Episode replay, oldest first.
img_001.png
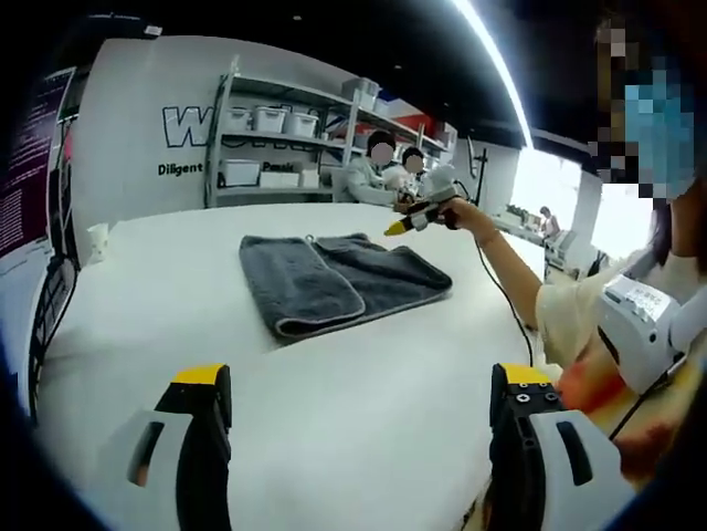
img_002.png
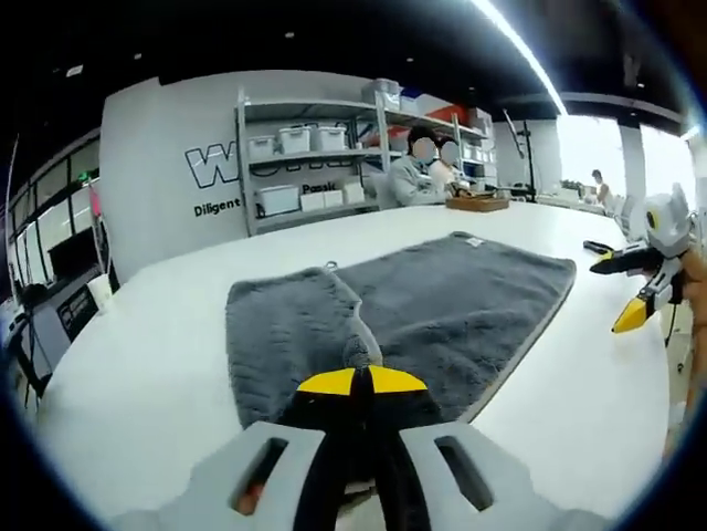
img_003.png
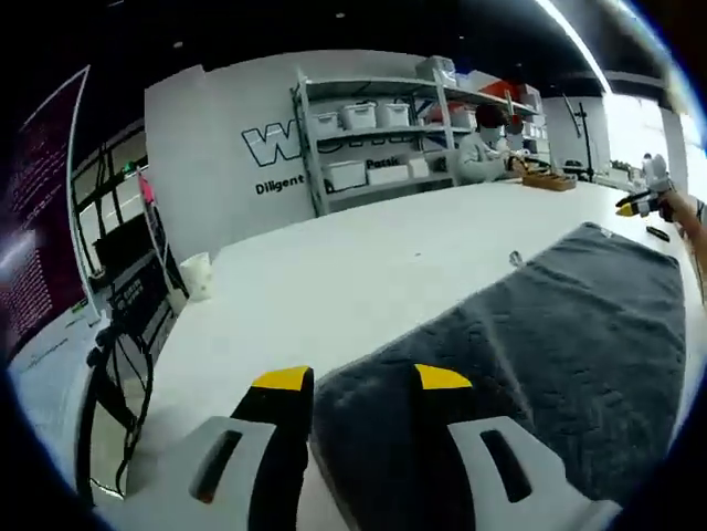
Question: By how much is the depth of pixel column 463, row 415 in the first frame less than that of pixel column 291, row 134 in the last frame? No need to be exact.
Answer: 2.01 meters

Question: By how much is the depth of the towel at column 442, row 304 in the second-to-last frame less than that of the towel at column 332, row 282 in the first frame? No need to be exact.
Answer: 0.14 meters

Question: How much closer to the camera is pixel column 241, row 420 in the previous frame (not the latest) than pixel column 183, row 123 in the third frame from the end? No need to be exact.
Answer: 1.47 meters

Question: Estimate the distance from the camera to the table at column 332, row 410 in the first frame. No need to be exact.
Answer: 0.19 meters

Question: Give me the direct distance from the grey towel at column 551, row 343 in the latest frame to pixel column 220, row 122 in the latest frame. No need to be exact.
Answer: 2.82 meters

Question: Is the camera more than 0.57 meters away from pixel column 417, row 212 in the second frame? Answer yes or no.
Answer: yes

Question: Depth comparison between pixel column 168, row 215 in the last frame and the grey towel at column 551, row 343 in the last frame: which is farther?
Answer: pixel column 168, row 215 in the last frame

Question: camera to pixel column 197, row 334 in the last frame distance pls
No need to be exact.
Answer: 0.30 meters

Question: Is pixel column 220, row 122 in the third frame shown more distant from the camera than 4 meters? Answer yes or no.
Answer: no

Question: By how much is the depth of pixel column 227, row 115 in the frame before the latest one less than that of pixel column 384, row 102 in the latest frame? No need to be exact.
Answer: 0.50 meters

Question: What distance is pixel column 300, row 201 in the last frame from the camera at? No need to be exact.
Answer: 2.48 meters

